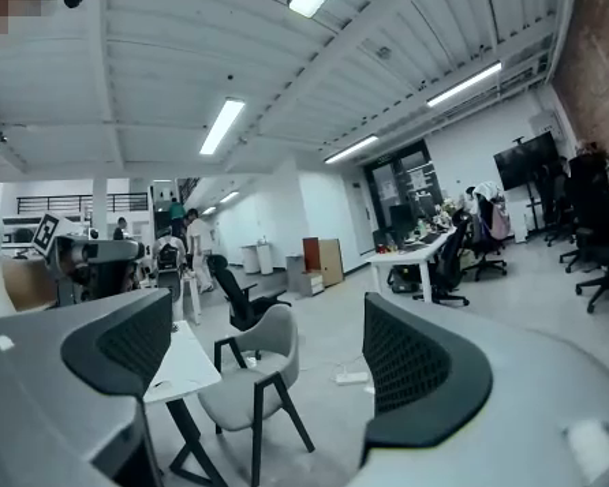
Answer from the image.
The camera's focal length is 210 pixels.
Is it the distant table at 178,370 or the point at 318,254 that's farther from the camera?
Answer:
The point at 318,254.
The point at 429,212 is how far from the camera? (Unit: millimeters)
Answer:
3033 millimeters.
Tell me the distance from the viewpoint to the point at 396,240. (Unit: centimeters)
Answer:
221.4 centimeters.
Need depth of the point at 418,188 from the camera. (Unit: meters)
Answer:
4.330 meters.
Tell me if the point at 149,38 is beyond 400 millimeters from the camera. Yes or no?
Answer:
Yes.
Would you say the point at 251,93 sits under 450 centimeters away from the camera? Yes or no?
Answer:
Yes.
